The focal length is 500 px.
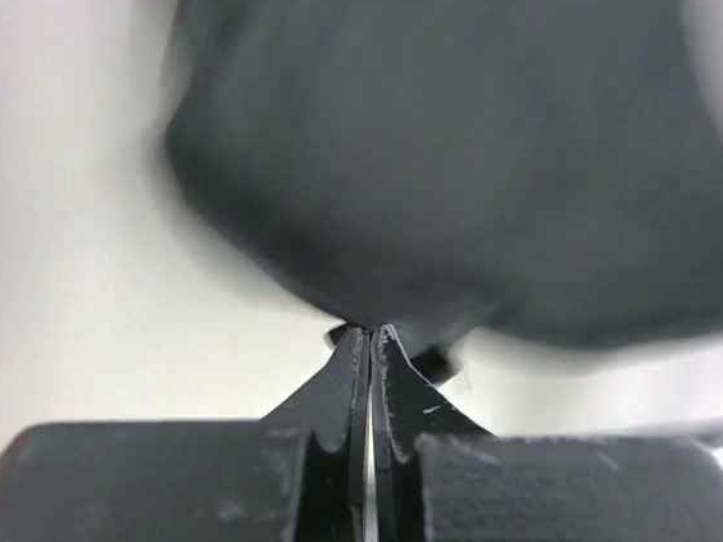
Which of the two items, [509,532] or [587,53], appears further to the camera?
[587,53]

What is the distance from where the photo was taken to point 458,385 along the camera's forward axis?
461mm

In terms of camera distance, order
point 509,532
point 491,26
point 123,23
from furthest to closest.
point 123,23 → point 491,26 → point 509,532

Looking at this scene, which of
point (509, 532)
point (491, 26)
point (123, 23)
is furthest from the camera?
point (123, 23)

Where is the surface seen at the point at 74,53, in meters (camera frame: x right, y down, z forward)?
(-0.177, -0.135, 0.309)

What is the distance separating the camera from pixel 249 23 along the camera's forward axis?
30.7cm

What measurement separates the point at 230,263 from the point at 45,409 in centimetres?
15.1

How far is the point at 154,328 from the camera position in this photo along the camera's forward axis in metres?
0.346

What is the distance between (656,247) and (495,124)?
14.3 centimetres

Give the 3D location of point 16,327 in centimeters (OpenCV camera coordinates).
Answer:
(-21.5, 3.5, 31.1)

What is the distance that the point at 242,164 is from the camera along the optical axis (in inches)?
12.74

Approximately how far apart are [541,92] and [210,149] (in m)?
0.208

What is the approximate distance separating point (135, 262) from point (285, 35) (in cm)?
17.6

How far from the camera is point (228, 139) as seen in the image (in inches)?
12.61

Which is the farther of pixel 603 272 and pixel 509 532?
pixel 603 272

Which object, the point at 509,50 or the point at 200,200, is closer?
the point at 509,50

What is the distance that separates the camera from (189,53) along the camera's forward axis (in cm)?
31.4

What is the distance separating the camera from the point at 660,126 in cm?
31.0

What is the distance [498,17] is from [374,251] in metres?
0.158

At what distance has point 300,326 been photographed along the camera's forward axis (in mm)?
391

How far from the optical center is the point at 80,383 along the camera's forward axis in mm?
330

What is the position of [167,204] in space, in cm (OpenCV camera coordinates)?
(-13.2, -4.5, 34.0)

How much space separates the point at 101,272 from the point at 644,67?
365 millimetres
